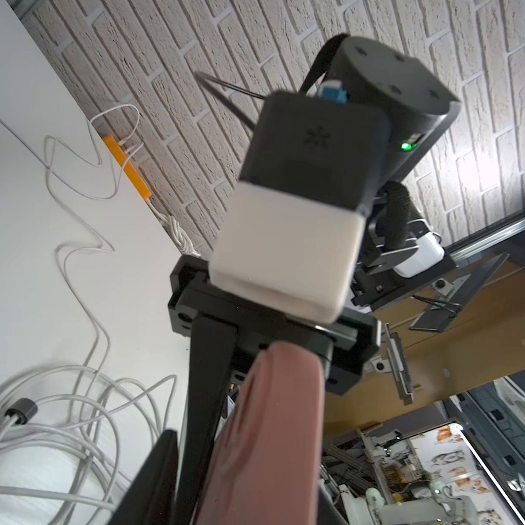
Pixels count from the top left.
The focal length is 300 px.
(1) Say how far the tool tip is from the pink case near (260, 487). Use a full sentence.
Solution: The pink case near (260, 487) lies roughly 4.5 centimeters from the fingertips.
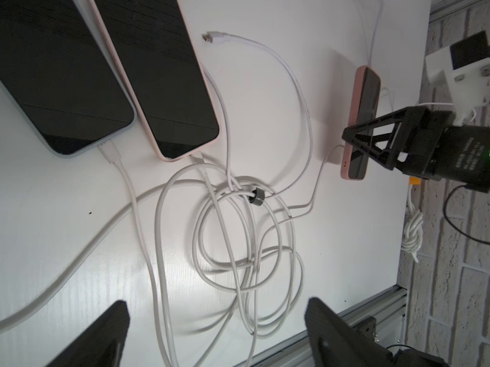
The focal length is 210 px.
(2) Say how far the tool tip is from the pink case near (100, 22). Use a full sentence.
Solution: The pink case near (100, 22) lies roughly 21.3 centimeters from the fingertips.
